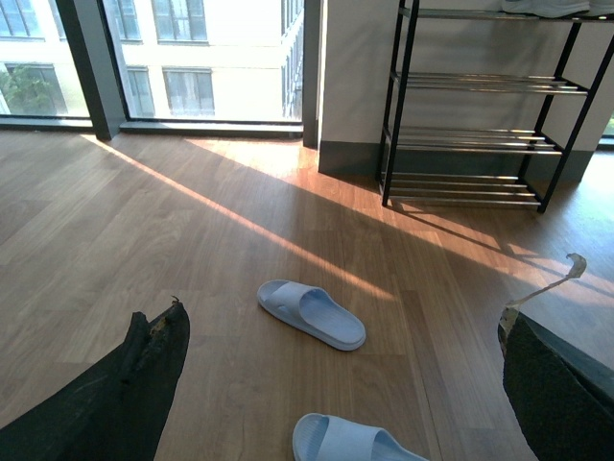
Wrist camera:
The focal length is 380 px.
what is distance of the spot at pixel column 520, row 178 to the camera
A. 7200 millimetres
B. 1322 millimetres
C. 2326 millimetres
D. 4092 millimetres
B
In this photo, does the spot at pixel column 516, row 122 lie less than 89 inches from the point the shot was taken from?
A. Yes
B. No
A
